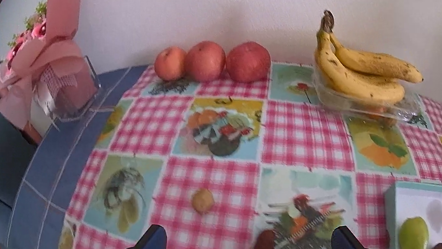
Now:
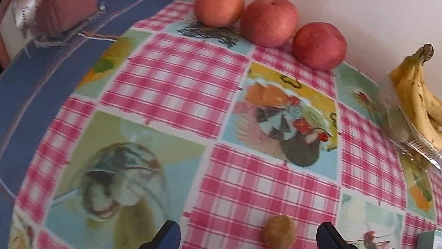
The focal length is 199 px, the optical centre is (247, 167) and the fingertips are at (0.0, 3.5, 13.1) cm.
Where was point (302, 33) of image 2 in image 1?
[227, 60]
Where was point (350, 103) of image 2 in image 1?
[283, 96]
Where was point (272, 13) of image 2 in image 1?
[198, 57]
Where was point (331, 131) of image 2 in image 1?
[254, 125]
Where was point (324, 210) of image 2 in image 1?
[244, 183]
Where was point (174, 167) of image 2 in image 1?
[148, 175]
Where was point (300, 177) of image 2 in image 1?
[223, 164]
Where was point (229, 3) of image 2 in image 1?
[173, 61]
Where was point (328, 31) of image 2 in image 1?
[242, 50]
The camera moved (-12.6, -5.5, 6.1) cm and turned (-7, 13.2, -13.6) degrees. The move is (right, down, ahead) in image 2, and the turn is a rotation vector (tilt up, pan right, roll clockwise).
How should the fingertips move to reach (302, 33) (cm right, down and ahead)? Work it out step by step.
Match in image 1: (227, 60)
Lens distortion: too large to triangulate
Depth by eye ≈ 21.1 cm
Right of the camera ≈ 7.3 cm
Down from the camera ≈ -17.7 cm
Offset = (right, down, depth) − fingertips = (7.3, -17.7, 21.1) − (0.0, 3.5, 13.1) = (7.3, -21.2, 8.0) cm
If I closed now, would that point be between the fingertips? no
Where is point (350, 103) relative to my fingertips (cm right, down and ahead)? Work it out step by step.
Match in image 1: (283, 96)
Lens distortion: too large to triangulate
Depth by eye ≈ 24.4 cm
Right of the camera ≈ 14.7 cm
Down from the camera ≈ -9.1 cm
Offset = (right, down, depth) − fingertips = (14.7, -9.1, 24.4) − (0.0, 3.5, 13.1) = (14.7, -12.6, 11.3) cm
If I closed now, would that point be between the fingertips? no
